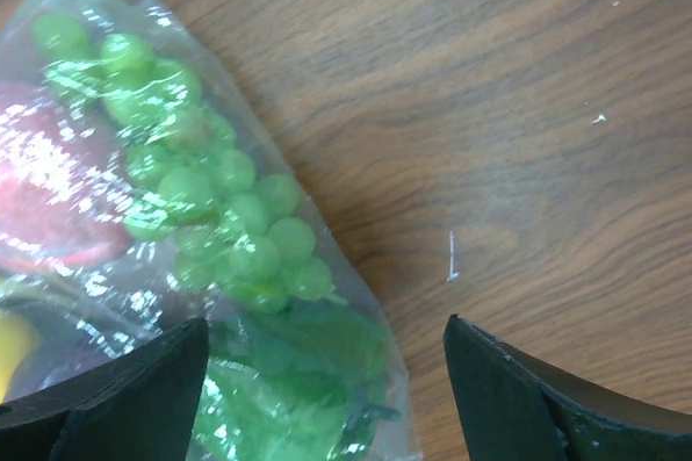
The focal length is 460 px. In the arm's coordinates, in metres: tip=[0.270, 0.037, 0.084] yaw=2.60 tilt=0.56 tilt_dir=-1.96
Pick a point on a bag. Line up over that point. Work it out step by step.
Bag: pixel (125, 202)
Going straight down, the gripper lands at: (336, 283)
Offset right in the picture ≈ -0.069 m
Offset up in the picture ≈ 0.039 m
Picture right, in the arm's axes = (cos(yaw), sin(yaw)) = (cos(2.60), sin(2.60)) = (-0.857, 0.516)
Picture up, in the arm's axes = (-sin(yaw), cos(yaw)) = (-0.516, -0.857)
Move = offset right × picture right + offset up × picture up = -0.069 × (-0.857, 0.516) + 0.039 × (-0.516, -0.857) = (0.039, -0.069) m
Target = tip + move = (0.270, 0.037) + (0.039, -0.069) = (0.309, -0.032) m
Distance to move = √(0.039² + (-0.069)²) = 0.079 m
Lined up before the move (within 0.02 m)? 0.079 ≥ 0.02, so no
